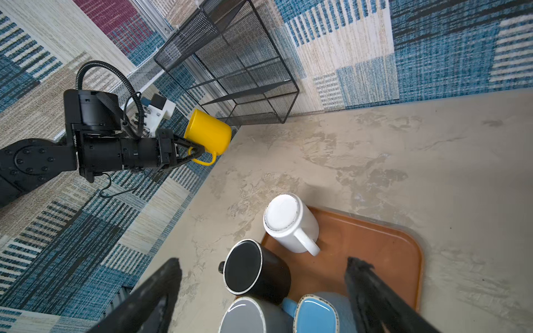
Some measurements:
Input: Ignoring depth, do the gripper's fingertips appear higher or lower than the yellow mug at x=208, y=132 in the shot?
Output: In the shot, the gripper's fingertips appear lower than the yellow mug at x=208, y=132.
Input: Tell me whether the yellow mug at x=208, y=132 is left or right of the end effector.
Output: Left!
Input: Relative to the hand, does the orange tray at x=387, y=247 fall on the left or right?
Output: Easy: right.
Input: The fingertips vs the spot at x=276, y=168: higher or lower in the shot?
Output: The fingertips are lower in the shot.
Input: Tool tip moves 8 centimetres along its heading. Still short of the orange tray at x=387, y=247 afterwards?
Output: yes
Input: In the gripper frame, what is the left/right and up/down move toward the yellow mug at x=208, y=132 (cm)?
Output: To center the yellow mug at x=208, y=132 on the tool axis, the gripper moves 11.9 centimetres left and 4.2 centimetres down.
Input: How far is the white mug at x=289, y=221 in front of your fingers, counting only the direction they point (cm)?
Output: About 18.3 centimetres along the axis.
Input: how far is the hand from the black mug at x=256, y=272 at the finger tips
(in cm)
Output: My estimate: 21.5 centimetres.
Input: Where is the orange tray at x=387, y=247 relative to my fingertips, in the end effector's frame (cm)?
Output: You'd move 19.5 centimetres right, 15.2 centimetres down and 14.1 centimetres forward.
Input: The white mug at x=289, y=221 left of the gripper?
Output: no
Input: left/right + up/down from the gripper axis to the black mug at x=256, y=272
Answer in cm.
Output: In gripper coordinates, pointing the fingers straight at the black mug at x=256, y=272 calls for a shift of 0.8 centimetres left and 17.7 centimetres down.
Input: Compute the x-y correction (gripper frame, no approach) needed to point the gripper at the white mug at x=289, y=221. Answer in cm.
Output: Aligning the claw with the white mug at x=289, y=221 in the tool frame takes 4.8 centimetres right and 13.8 centimetres down.
